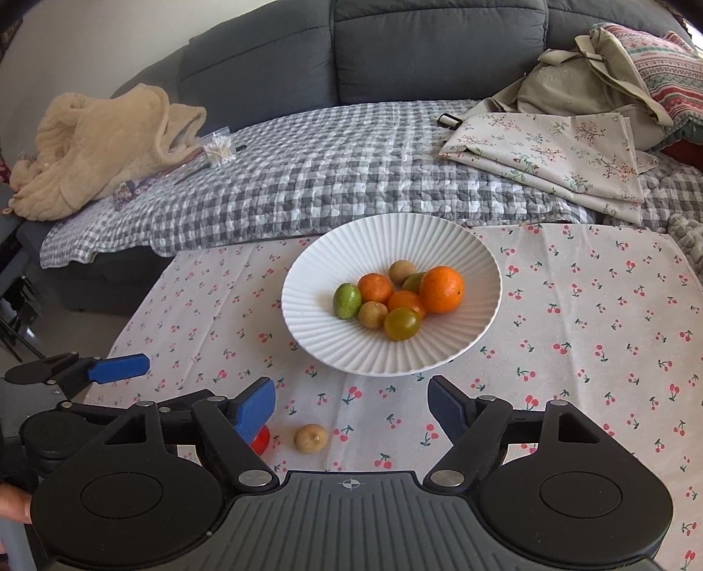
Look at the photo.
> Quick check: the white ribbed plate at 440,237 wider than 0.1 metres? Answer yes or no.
Yes
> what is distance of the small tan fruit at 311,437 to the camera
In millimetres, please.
About 247 millimetres
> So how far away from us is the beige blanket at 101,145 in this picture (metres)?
About 0.810 metres
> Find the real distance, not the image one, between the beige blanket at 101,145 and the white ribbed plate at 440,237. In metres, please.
About 1.197 metres
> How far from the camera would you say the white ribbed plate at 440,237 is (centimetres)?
About 35.7 centimetres
